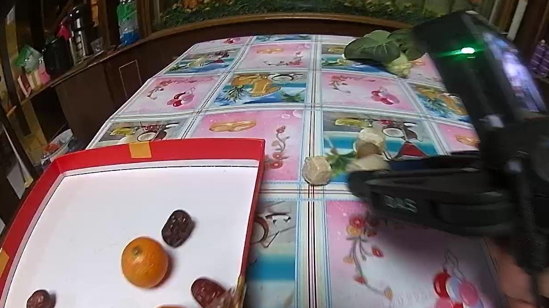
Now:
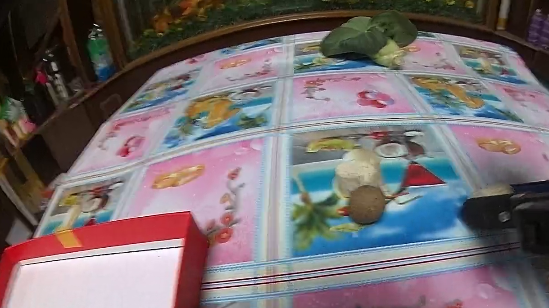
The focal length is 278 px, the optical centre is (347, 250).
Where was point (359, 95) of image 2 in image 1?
[373, 92]
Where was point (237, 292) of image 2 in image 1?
[286, 196]
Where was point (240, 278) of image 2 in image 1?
[288, 189]
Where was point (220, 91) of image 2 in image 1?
[260, 71]
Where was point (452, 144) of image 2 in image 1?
[437, 135]
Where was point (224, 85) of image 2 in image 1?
[262, 67]
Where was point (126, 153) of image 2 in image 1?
[177, 104]
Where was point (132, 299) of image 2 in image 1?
[200, 194]
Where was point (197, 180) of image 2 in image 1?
[250, 130]
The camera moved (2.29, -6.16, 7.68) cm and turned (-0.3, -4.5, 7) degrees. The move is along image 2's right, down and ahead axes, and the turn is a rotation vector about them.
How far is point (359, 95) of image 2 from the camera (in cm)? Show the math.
In image 1: (373, 92)
Lens distortion: too large to triangulate
Depth ≈ 26.8 cm
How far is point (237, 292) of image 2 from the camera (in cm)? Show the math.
In image 1: (286, 196)
Lens distortion: too large to triangulate
Depth ≈ 14.0 cm
